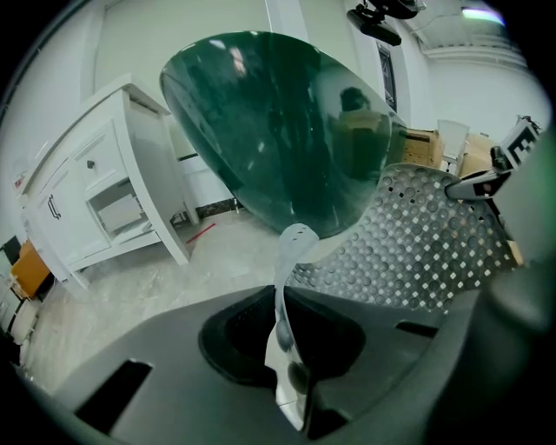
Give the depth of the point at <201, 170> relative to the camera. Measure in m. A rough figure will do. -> 0.77 m
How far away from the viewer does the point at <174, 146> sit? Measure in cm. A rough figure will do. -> 73 cm
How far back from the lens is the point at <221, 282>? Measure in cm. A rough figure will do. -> 44 cm
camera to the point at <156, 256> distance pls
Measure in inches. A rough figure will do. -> 24 in
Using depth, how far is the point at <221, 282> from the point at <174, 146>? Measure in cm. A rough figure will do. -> 100 cm
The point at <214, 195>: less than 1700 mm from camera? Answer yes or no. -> yes
